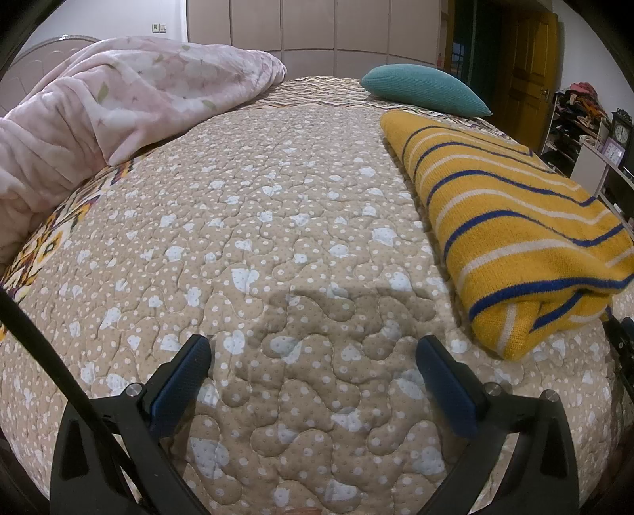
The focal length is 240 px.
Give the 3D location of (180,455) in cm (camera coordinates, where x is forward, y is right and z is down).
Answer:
(6.9, -5.8, 8.2)

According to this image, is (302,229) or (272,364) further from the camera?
(302,229)

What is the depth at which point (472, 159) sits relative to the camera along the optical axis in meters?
0.131

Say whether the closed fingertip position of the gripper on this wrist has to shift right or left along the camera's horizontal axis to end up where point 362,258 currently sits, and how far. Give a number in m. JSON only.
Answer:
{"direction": "right", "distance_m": 0.030}

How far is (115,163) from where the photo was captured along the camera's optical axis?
316 millimetres

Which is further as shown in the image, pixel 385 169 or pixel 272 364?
pixel 385 169

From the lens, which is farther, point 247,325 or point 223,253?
point 223,253

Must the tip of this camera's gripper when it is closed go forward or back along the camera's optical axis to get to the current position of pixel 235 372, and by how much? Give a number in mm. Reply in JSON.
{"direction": "back", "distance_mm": 31}

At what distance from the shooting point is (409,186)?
8.13 inches

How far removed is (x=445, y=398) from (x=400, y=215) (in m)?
0.137

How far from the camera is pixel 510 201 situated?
103mm

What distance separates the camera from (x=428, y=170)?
0.153 metres

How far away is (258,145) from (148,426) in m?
0.312

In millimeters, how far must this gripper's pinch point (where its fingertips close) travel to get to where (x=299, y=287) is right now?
24

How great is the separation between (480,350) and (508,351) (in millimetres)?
24

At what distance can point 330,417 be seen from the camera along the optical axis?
3.44 inches

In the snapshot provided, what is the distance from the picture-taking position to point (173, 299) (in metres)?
0.125

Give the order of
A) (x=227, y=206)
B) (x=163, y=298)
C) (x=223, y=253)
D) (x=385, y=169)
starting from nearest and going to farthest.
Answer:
(x=163, y=298) < (x=223, y=253) < (x=227, y=206) < (x=385, y=169)

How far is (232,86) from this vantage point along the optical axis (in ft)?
1.602

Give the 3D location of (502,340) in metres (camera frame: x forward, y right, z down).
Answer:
(0.081, 0.085, 0.034)

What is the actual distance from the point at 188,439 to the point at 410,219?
0.642 ft

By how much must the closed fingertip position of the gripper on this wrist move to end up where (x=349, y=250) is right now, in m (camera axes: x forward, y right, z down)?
(0.021, 0.023, -0.044)

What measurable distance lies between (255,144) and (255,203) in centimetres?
14.8

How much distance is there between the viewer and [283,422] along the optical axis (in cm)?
8.5

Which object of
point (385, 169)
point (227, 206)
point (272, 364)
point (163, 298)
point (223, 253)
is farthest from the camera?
point (385, 169)

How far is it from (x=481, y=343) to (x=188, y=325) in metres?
0.157

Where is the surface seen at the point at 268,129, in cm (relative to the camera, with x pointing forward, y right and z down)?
(33.4, -7.0, -21.3)
